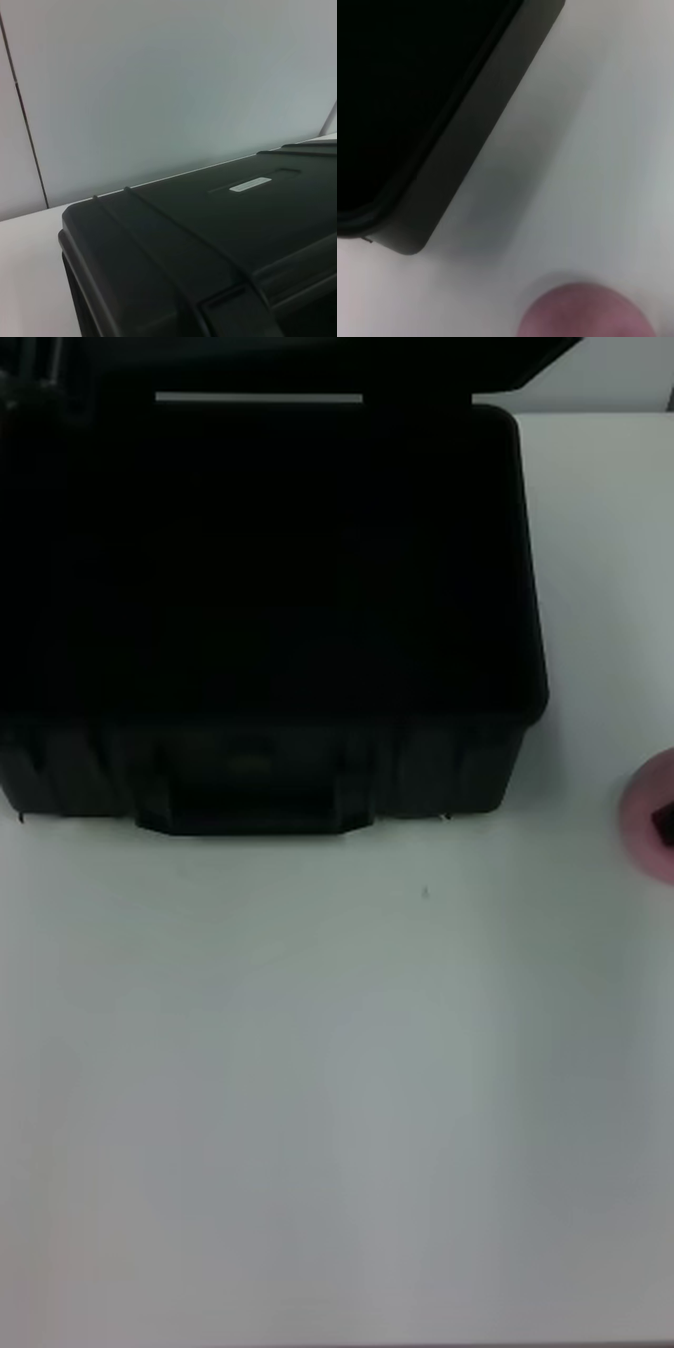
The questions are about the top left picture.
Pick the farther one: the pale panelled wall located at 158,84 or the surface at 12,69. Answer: Probably the pale panelled wall located at 158,84.
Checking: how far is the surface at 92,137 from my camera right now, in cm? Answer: Maybe 43.9 centimetres.
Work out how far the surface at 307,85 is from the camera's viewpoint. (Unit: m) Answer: Looks like 0.514 metres.
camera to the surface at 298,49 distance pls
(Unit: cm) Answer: Estimated at 46.3 centimetres.
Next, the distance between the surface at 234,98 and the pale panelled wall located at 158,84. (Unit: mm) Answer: 102 millimetres or so.
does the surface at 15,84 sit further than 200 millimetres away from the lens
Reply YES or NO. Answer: YES
